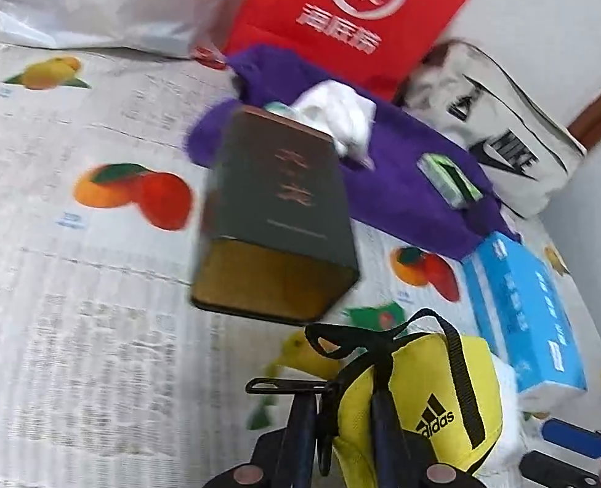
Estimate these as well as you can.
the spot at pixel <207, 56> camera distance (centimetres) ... 39.2
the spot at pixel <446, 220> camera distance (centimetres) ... 32.6
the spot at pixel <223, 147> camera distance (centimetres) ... 21.2
